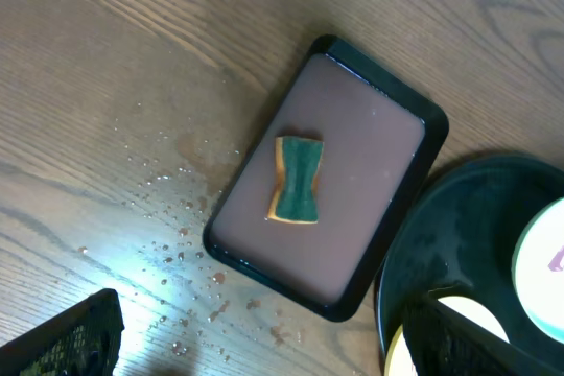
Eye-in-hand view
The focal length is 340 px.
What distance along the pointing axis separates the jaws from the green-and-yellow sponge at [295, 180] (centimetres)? Approx. 26.4 cm.
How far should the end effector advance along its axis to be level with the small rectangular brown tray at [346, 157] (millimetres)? Looks like 308 mm.
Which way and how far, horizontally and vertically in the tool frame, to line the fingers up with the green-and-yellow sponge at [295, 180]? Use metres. In the gripper frame, pointing the fingers straight at the green-and-yellow sponge at [295, 180] calls for a shift of 0.034 m right and 0.082 m down.
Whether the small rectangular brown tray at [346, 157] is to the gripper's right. yes
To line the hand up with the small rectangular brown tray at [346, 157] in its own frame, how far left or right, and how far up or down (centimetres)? Move the gripper 9.8 cm right and 7.2 cm down.
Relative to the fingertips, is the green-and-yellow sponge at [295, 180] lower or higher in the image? The green-and-yellow sponge at [295, 180] is higher in the image.
